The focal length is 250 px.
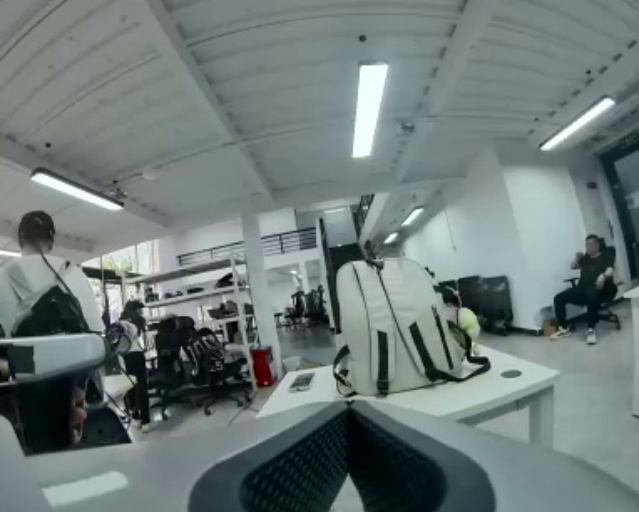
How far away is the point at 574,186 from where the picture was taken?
2661mm

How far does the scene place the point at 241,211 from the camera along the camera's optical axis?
3.745 m

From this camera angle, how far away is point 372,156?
3.244 m

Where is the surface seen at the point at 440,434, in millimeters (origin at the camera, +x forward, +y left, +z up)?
(65, -39, -59)

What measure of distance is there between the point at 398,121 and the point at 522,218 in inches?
81.73

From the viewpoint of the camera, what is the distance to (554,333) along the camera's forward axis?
2211mm

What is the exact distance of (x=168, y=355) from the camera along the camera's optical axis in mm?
2513

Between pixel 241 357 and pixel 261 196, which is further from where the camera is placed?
pixel 261 196

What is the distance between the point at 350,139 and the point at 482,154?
2.021 meters

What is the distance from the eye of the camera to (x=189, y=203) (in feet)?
11.716

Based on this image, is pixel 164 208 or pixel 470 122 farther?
pixel 164 208

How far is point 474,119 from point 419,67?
121.6cm

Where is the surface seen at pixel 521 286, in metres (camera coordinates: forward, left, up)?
(2.733, -2.728, -0.383)

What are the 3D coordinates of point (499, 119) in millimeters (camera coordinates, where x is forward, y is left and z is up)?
(2468, -2174, 1778)

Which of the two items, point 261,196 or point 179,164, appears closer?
point 179,164

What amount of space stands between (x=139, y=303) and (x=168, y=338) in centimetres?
51.8

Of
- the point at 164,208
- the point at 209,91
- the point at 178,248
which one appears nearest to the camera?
the point at 209,91

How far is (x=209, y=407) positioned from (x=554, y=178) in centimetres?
552.0

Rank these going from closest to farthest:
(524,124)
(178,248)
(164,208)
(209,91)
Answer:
(209,91) < (524,124) < (164,208) < (178,248)

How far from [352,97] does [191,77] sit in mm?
1377

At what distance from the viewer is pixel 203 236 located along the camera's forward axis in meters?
4.479

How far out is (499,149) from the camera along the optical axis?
9.397 ft

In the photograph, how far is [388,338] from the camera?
0.607 meters
